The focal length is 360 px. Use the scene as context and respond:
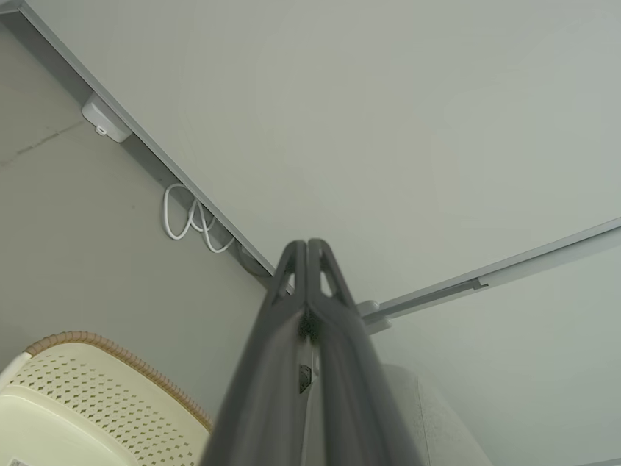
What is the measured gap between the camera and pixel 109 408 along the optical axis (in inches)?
17.89

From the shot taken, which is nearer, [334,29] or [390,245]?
[334,29]

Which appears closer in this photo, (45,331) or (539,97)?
(45,331)

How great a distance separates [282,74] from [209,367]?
561mm

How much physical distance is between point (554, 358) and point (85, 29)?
1.333m

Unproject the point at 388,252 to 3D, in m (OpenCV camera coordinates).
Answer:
(0.182, 0.045, 0.826)

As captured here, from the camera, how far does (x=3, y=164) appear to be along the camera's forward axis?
52.2cm

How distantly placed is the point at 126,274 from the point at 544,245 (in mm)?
857

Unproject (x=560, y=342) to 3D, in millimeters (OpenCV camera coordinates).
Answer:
(675, 298, 938)

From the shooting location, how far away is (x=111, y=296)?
0.587m

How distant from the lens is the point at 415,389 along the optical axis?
65.9cm

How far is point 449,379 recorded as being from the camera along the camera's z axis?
109.5 cm

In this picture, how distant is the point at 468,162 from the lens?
26.49 inches

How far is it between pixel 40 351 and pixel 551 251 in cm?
92.4

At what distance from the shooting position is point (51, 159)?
1.944 feet

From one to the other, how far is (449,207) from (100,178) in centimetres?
68.6

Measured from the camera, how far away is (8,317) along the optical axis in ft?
1.491

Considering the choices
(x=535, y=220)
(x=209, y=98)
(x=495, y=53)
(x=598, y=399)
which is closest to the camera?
(x=495, y=53)

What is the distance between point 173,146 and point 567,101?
2.380ft

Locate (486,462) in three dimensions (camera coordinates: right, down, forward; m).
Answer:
(0.360, 0.471, 0.716)

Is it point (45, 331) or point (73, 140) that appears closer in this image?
point (45, 331)

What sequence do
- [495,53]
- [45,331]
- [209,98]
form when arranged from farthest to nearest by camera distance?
1. [209,98]
2. [495,53]
3. [45,331]

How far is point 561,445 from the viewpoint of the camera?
1239 mm
